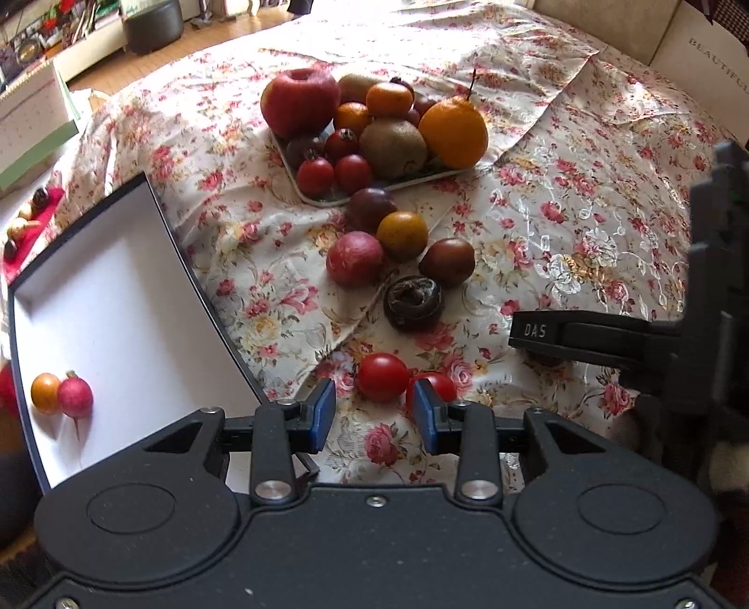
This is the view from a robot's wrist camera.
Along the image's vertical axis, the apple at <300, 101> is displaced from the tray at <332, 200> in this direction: up.
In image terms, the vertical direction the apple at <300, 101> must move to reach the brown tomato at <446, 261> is down.
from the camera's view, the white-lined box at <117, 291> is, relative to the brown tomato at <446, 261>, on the left.
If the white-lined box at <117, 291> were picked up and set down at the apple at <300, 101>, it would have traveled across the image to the right.
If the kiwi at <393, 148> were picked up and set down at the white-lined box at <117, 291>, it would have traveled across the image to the left.
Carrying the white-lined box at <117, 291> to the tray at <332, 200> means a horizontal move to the right in the frame.
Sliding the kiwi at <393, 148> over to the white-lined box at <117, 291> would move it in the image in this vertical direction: down.
